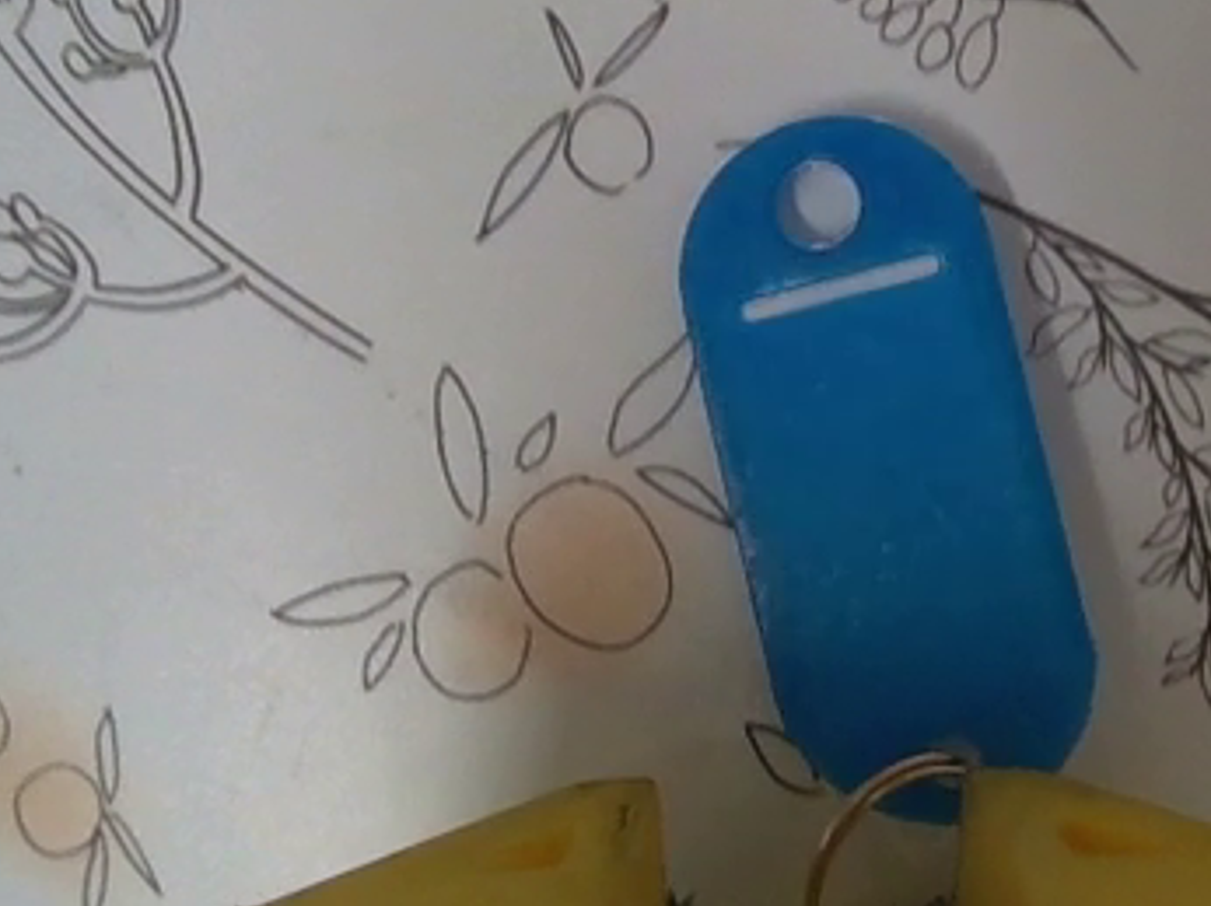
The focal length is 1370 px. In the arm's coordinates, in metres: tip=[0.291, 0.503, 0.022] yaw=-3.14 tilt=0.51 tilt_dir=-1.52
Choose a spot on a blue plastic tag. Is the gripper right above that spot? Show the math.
Blue plastic tag: pixel (918, 617)
Where the gripper would land: (812, 825)
Error right in the image ≈ 0.008 m
Error up in the image ≈ 0.015 m
Image right, in the arm's axes = (cos(yaw), sin(yaw)) = (cos(-3.14), sin(-3.14)) = (-1.000, -0.002)
Image up, in the arm's axes = (-sin(yaw), cos(yaw)) = (0.002, -1.000)
Move = error right · image right + error up · image up = 0.008 · (-1.000, -0.002) + 0.015 · (0.002, -1.000) = (-0.008, -0.015) m
New position = tip + move = (0.291, 0.503) + (-0.008, -0.015) = (0.283, 0.488) m
Length of the move = √((-0.008)² + (-0.015)²) = 0.017 m
Lined up (within 0.02 m)? 0.017 < 0.02, so yes
